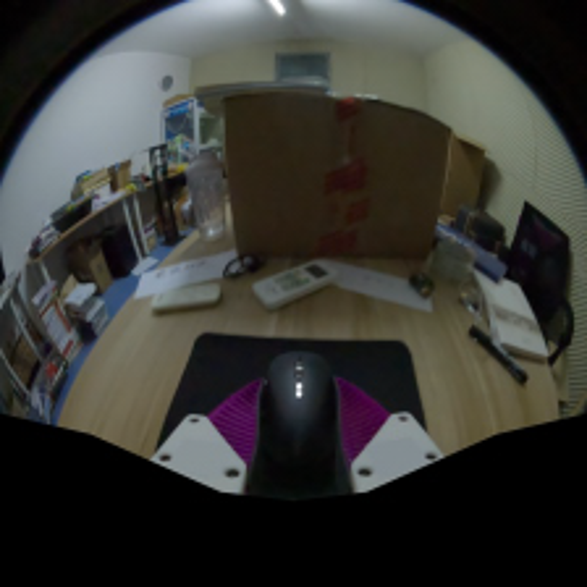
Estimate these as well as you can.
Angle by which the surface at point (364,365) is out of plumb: 88 degrees
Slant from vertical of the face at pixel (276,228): 3 degrees
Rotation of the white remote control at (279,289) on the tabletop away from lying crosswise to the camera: 33 degrees
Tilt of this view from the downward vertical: 52 degrees
